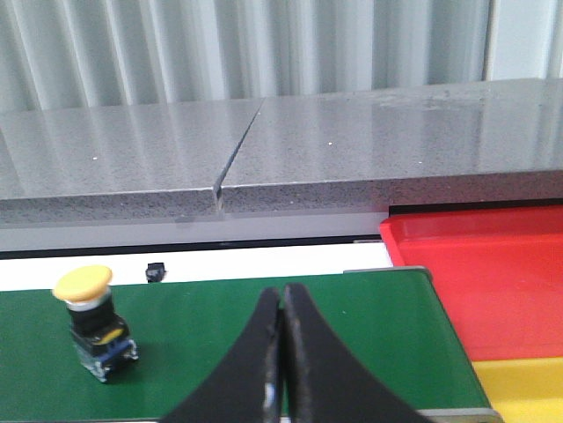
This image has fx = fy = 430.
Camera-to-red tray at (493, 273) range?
approx. 47.4 centimetres
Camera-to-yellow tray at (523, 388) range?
approx. 32.6 centimetres
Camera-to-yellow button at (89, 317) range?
approx. 27.8 centimetres
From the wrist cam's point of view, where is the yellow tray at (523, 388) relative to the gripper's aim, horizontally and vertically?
right: 18.1 centimetres and down: 17.4 centimetres
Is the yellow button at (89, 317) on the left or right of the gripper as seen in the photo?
left
